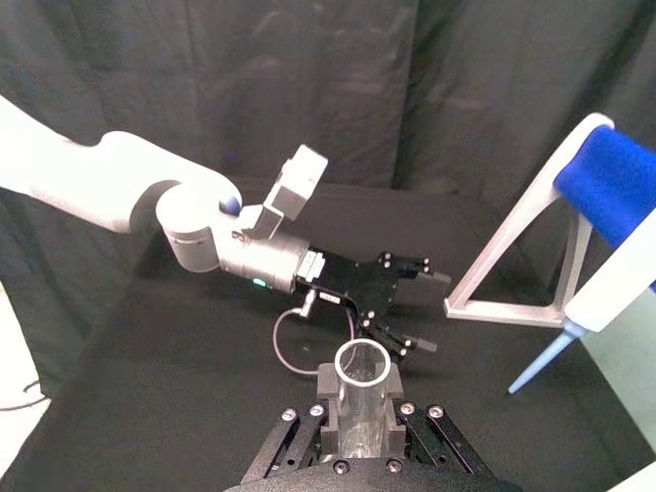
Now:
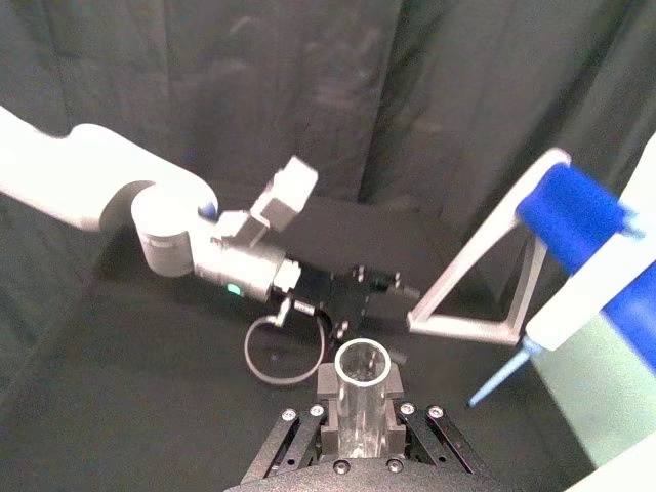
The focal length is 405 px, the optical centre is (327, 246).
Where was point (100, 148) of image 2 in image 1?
[126, 152]
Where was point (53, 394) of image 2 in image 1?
[98, 388]
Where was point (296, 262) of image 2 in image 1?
[320, 253]
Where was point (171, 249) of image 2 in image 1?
[196, 245]
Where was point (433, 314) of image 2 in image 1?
[471, 298]
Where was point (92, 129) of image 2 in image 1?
[120, 136]
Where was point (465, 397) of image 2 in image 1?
[504, 385]
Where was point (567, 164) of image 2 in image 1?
[610, 128]
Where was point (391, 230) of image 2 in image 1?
[427, 214]
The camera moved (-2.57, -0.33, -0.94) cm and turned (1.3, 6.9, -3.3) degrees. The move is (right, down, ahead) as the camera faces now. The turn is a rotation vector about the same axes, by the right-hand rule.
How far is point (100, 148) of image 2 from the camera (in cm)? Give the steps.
Match in image 1: (126, 152)
Lens distortion: small
With the camera's turn undone = (126, 152) rotated by (-1.3, -6.9, 3.3) degrees = (68, 142)
Parallax in x = 68 - 100 = -32 px
Pixels from centre = 68 - 327 = -259 px
Depth = (focal length * move right - pixels from centre * move ahead) / parallax = (405 * (-2.57) - (-259) * (-0.94)) / (-32) = (-1040.85 - 243.46) / (-32) = -1284.31 / (-32) = 40.1 cm
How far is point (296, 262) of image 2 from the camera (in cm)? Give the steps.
Match in image 1: (320, 253)
Lens distortion: small
With the camera's turn undone = (320, 253) rotated by (-1.3, -6.9, 3.3) degrees = (270, 260)
Parallax in x = 270 - 296 = -26 px
Pixels from centre = 270 - 327 = -57 px
Depth = (focal length * move right - pixels from centre * move ahead) / parallax = (405 * (-2.57) - (-57) * (-0.94)) / (-26) = (-1040.85 - 53.58) / (-26) = -1094.43 / (-26) = 42.1 cm
